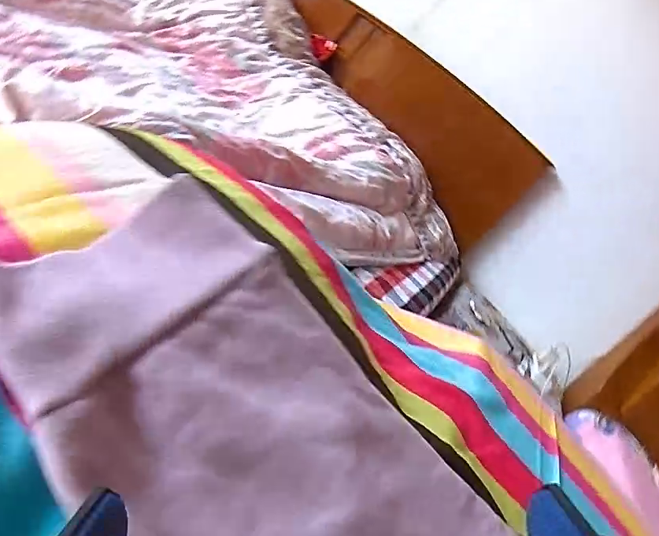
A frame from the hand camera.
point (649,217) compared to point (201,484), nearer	point (201,484)
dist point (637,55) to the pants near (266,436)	167.0 cm
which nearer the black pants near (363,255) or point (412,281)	not visible
